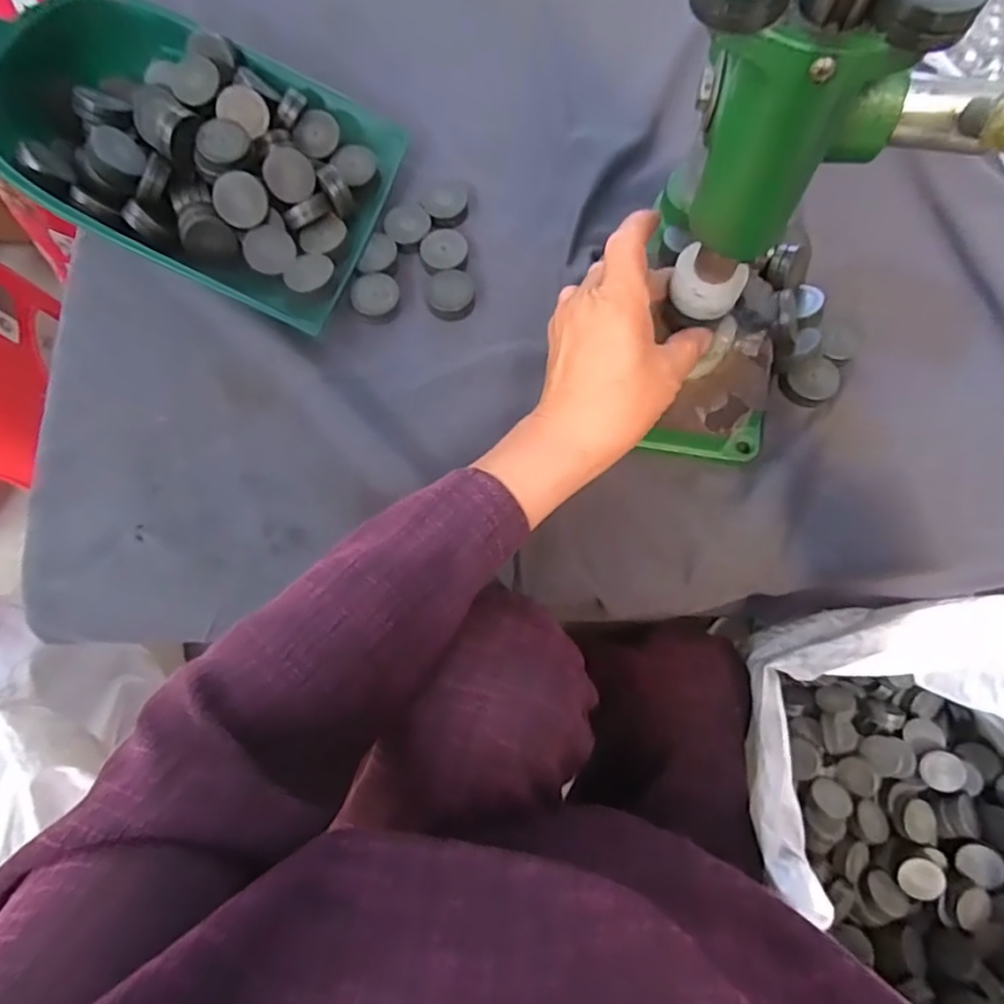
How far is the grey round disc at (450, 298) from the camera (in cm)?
43.5
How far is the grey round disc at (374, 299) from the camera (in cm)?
43.5
